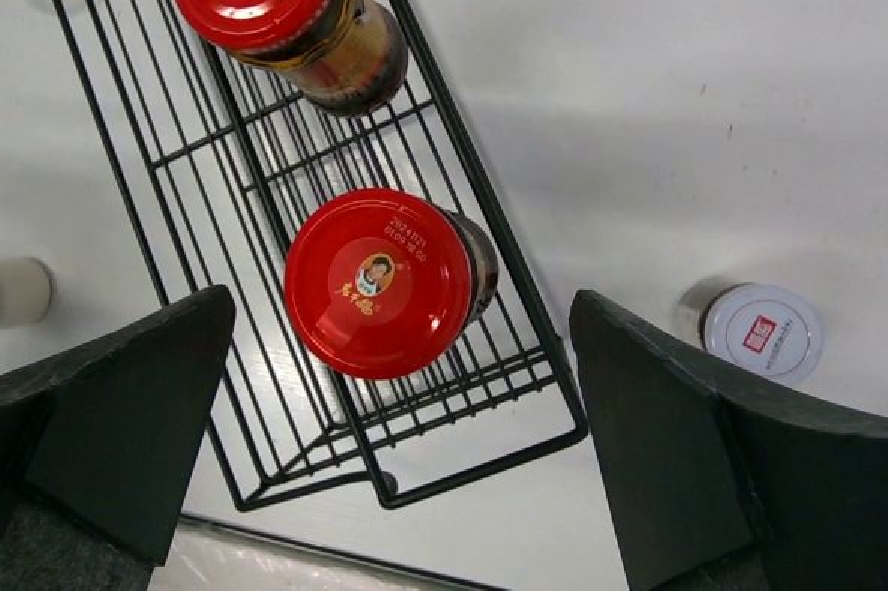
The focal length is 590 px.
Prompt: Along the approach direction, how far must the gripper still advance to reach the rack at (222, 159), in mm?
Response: 292 mm

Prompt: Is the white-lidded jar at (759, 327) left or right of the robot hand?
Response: right

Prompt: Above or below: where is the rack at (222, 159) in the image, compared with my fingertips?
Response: above

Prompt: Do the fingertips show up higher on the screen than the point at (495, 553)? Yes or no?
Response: yes

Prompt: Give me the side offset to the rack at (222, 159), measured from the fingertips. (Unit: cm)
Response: left by 17.0 cm

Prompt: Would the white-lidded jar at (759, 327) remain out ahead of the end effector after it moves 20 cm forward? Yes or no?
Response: no

